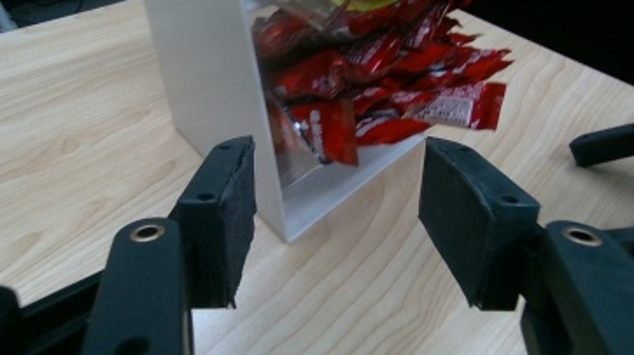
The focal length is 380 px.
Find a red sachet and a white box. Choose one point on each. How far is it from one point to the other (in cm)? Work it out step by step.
Red sachet: pixel (324, 118), depth ≈ 15.4 cm
White box: pixel (198, 2), depth ≈ 16.2 cm
Difference across the image ≈ 7.3 cm
Depth difference = 16.2 - 15.4 = 0.8 cm
Straight-line distance = √(difference across the image² + depth difference²) = √(7.3² + 0.8²) = 7.3 cm
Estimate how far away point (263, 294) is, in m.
0.196
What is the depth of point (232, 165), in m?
0.086
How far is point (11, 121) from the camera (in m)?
0.268
